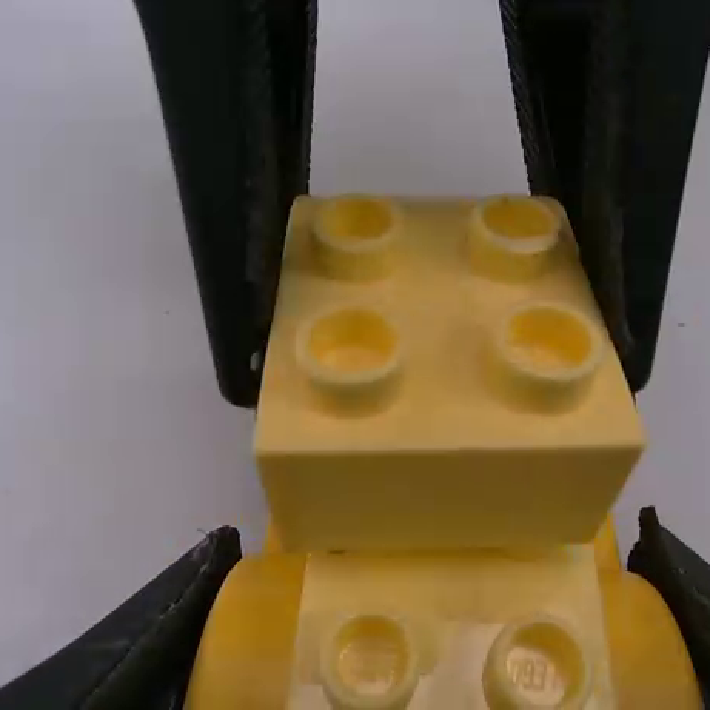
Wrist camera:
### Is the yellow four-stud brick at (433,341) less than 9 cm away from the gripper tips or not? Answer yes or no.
yes

